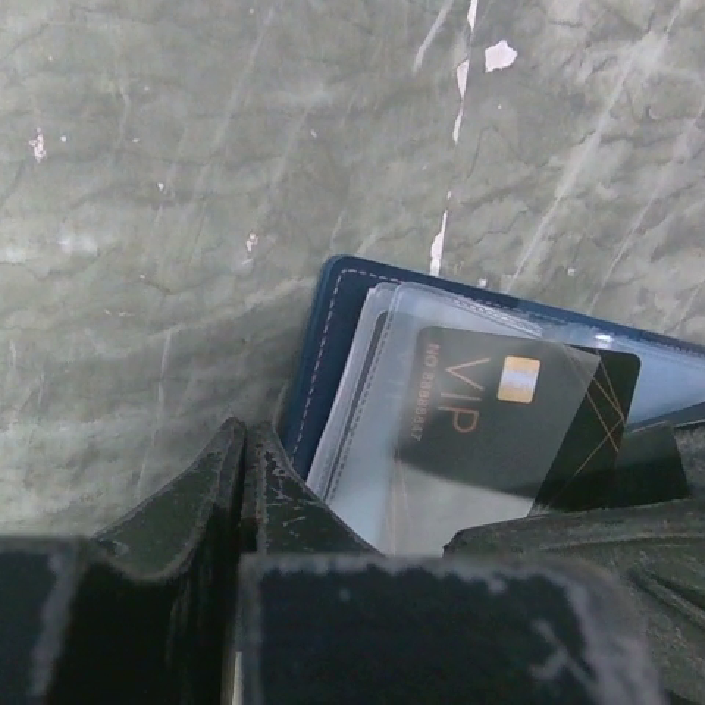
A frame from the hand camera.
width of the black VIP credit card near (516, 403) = 4cm
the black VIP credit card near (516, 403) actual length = 6cm
